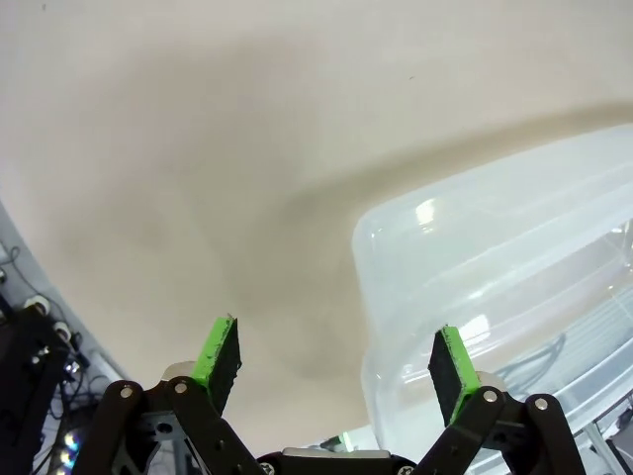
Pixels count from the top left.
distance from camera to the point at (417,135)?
17.3 cm.

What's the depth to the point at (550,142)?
18.7 cm.

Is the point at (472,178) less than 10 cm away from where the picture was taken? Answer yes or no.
No.

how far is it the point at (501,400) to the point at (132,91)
18.6 cm.

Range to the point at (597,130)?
18.8 cm.

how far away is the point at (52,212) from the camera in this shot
15.6 cm.

